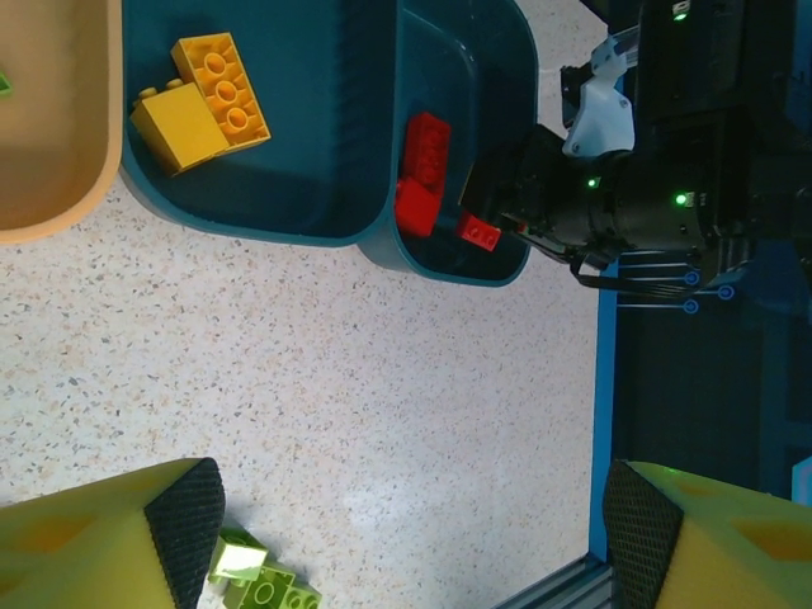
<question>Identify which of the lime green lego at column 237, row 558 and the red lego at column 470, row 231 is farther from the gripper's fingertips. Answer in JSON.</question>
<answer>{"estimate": "red lego"}</answer>
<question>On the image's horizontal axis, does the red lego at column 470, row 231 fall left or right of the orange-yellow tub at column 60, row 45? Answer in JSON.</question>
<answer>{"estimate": "right"}</answer>
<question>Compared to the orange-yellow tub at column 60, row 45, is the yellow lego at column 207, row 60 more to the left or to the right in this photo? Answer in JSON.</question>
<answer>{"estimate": "right"}</answer>
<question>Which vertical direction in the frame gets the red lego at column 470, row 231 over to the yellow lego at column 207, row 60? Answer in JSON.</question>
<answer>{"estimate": "up"}</answer>
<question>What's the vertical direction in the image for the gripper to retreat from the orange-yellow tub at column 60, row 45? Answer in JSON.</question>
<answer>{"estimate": "down"}</answer>
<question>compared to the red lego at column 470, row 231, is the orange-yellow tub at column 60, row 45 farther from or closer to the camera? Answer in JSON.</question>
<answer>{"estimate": "closer"}</answer>
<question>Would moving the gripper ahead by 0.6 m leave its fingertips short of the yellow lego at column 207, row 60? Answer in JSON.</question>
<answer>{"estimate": false}</answer>
